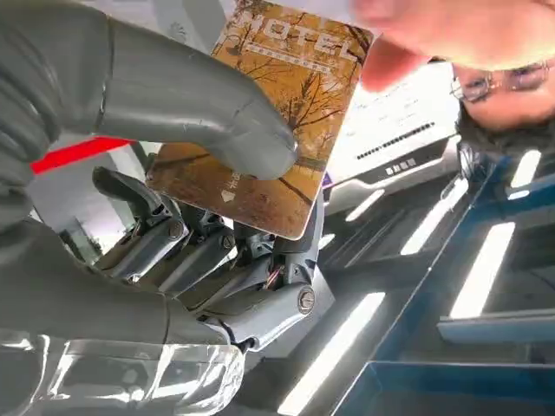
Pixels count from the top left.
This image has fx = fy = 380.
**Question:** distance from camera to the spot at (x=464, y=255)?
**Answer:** I'd say 338.6 centimeters.

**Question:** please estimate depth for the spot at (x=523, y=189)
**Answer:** 362.3 centimeters or so.

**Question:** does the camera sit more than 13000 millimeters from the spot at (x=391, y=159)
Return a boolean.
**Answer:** False

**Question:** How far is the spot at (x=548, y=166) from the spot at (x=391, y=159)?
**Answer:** Looks like 307.3 centimeters.

